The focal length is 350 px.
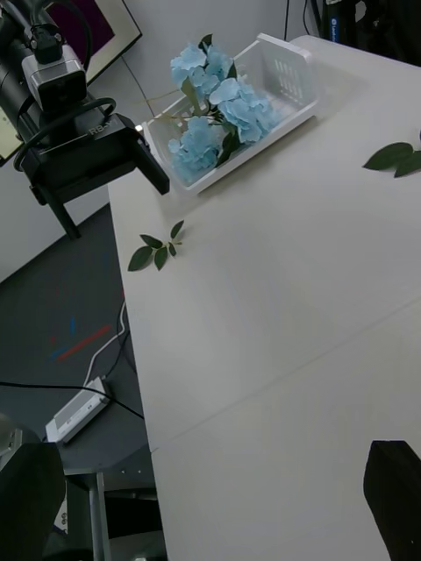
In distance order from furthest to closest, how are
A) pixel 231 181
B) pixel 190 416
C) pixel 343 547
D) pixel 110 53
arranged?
1. pixel 110 53
2. pixel 231 181
3. pixel 190 416
4. pixel 343 547

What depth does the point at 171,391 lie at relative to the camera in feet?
1.737

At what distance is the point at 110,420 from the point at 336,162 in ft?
4.682

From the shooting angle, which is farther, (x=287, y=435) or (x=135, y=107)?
(x=135, y=107)

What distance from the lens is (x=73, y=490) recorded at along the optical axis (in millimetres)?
490

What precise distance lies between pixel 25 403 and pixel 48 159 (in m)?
1.992

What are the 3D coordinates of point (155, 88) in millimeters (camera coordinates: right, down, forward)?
(-326, -1259, 2222)

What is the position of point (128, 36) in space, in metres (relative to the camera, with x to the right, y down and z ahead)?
(-0.433, -1.373, 1.905)

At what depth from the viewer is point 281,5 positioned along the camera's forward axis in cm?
218.9

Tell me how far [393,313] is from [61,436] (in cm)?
158.5

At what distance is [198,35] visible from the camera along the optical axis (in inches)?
83.58

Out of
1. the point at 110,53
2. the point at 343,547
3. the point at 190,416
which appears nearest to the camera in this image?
the point at 343,547

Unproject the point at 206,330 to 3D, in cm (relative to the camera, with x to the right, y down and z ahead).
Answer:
(0.1, 8.0, 56.1)

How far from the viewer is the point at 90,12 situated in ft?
5.829

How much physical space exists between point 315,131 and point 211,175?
0.231 metres

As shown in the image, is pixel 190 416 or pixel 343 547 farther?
pixel 190 416

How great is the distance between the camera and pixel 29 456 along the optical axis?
85 mm

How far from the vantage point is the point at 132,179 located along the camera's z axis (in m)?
1.017

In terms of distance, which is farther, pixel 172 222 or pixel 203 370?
pixel 172 222

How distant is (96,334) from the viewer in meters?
1.934

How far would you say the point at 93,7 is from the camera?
177.2cm

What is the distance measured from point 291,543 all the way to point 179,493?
15.0 cm

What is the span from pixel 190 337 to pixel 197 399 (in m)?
0.107
